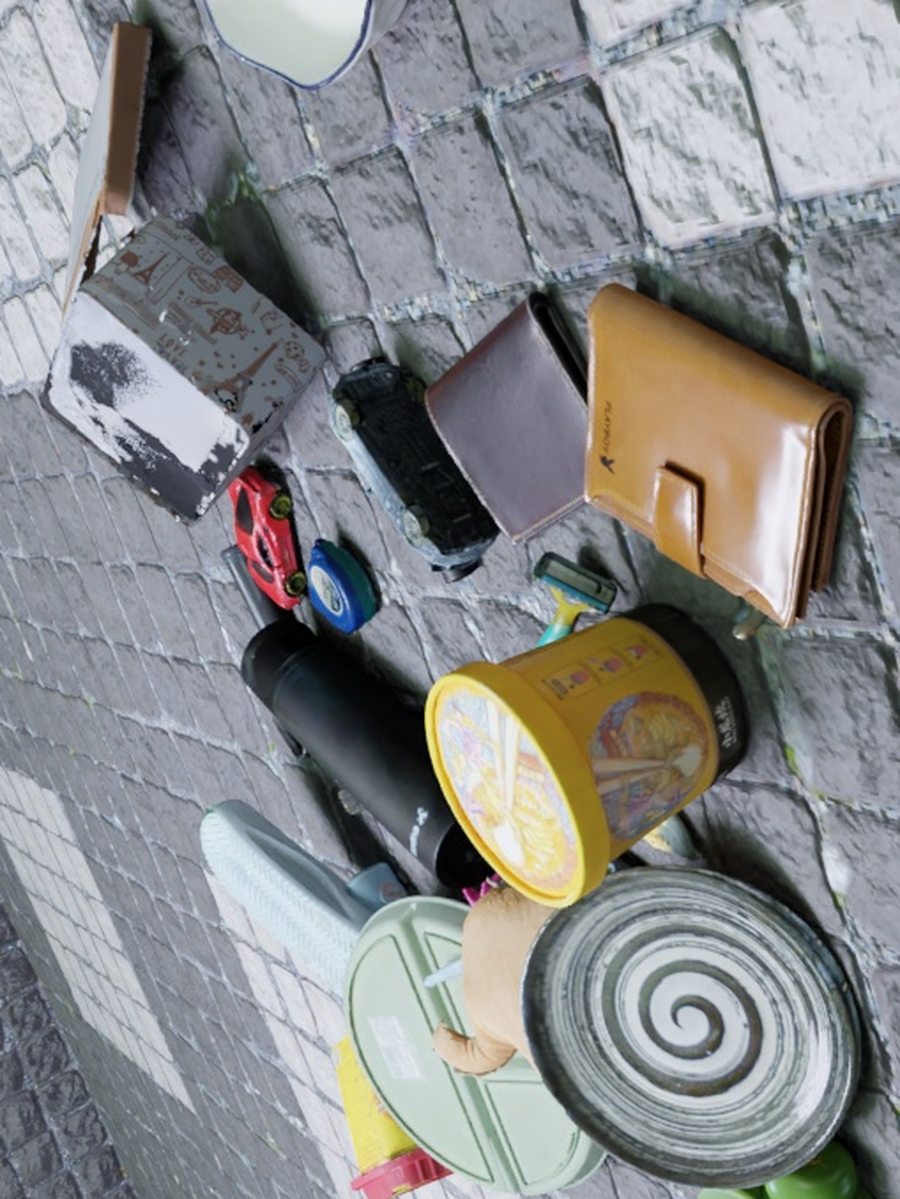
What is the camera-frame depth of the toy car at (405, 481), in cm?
85.9
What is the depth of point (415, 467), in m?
0.889
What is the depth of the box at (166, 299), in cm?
98.9
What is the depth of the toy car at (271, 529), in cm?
110.3
